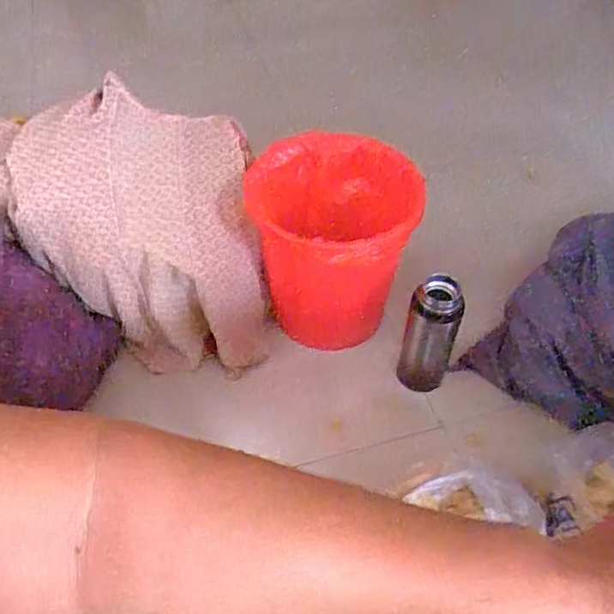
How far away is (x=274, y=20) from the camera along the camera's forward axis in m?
1.066

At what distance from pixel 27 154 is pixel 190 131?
242 millimetres

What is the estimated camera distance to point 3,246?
84.3cm

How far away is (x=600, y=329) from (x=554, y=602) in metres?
0.708

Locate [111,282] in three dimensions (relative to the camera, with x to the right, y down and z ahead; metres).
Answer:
(-0.291, -0.036, 0.872)

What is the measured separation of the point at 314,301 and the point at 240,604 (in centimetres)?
67.1

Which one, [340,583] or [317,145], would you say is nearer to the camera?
[340,583]

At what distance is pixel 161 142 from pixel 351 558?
755 mm

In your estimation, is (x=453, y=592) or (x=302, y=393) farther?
(x=302, y=393)

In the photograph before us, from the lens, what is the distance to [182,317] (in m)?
0.908

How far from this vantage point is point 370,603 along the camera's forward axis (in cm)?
24.8

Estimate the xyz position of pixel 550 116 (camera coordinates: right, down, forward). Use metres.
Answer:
(0.423, -0.331, 1.013)

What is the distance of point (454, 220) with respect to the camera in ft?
4.010

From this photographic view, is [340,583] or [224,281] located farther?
[224,281]

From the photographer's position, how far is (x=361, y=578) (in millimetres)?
245

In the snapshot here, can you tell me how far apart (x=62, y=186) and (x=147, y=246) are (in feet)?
0.470

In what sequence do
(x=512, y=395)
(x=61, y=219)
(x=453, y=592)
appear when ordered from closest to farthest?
(x=453, y=592) < (x=61, y=219) < (x=512, y=395)

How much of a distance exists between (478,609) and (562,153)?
1017 millimetres

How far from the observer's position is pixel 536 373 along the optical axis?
2.950 ft

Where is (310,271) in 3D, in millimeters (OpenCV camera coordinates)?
(5, -54, 880)

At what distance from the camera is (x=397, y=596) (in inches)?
9.64

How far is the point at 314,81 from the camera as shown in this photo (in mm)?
1312

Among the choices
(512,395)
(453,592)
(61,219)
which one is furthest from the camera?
(512,395)
